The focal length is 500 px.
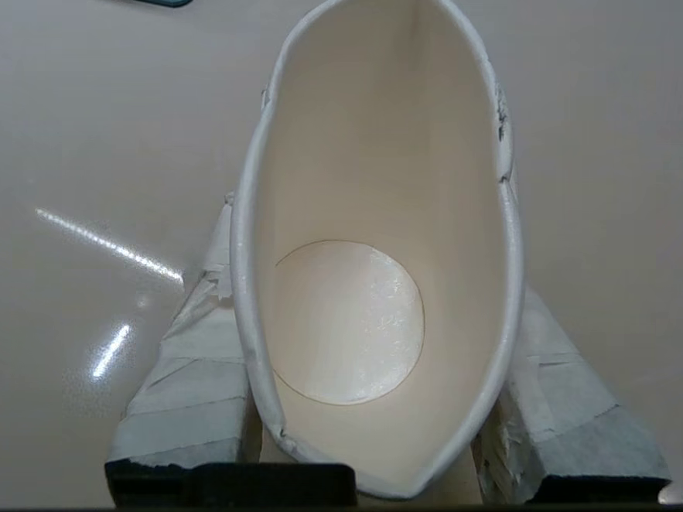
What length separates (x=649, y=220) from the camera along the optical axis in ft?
0.63

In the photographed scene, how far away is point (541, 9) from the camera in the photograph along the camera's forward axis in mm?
246

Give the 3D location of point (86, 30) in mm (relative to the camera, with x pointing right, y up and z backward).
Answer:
(-136, 120, -258)

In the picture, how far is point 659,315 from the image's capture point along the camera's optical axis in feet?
0.58

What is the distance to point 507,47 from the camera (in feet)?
0.78

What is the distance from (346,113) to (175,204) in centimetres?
10.3

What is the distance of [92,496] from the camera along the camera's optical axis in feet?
0.52

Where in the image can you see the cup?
(382,205)

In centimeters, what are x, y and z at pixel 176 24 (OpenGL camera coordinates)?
(-8.6, 12.1, -25.7)

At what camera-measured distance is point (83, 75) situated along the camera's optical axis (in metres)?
0.24

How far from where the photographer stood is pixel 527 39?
238 mm

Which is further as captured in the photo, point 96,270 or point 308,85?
point 96,270

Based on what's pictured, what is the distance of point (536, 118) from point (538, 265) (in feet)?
0.23

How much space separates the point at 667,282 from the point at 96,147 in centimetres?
23.6

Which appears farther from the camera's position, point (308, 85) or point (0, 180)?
point (0, 180)

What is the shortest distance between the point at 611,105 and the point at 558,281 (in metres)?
0.09

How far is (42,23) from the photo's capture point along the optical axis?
263 millimetres

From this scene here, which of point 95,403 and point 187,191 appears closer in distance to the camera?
point 95,403
